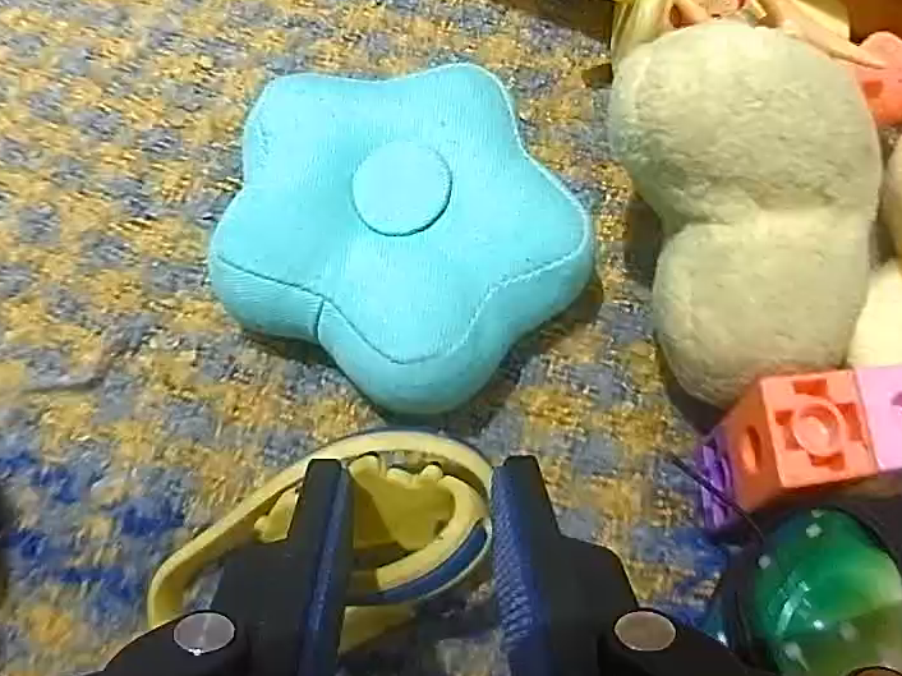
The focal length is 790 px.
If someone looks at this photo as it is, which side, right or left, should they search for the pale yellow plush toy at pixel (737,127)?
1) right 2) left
1)
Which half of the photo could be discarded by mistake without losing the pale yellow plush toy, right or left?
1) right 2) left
2)
